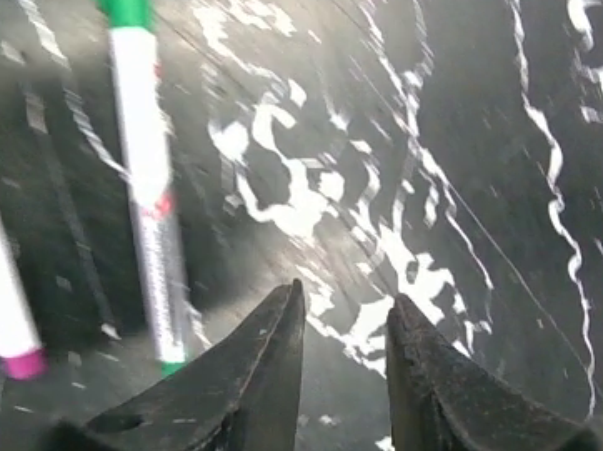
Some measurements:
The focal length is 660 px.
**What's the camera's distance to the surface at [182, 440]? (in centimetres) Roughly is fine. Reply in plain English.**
The surface at [182, 440] is at a depth of 7 centimetres.

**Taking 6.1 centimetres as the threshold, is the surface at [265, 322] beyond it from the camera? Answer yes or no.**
Yes

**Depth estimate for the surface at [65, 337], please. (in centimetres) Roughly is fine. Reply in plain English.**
The surface at [65, 337] is at a depth of 19 centimetres.

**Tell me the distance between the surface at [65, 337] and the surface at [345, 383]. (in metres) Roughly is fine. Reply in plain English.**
The distance separating the surface at [65, 337] and the surface at [345, 383] is roughly 0.09 metres.

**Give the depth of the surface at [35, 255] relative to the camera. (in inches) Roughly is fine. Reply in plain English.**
From where the picture was taken, the surface at [35, 255] is about 7 inches away.

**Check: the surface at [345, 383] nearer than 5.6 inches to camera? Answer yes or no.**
No

